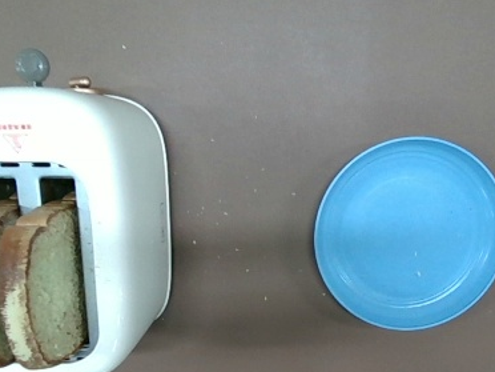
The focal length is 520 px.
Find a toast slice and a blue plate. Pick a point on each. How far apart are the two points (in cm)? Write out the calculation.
Toast slice: pixel (39, 260), depth ≈ 32.7 cm
Blue plate: pixel (411, 223), depth ≈ 53.8 cm
Offset across the image ≈ 28.7 cm
Depth offset = 53.8 − 32.7 = 21.1 cm
Distance = √(offset across the image² + depth offset²) = √(28.7² + 21.1²) = 35.6 cm
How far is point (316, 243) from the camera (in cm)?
52.0
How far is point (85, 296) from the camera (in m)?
0.395
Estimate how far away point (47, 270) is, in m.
0.339
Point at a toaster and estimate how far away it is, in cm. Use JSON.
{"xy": [35, 143], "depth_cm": 35.3}
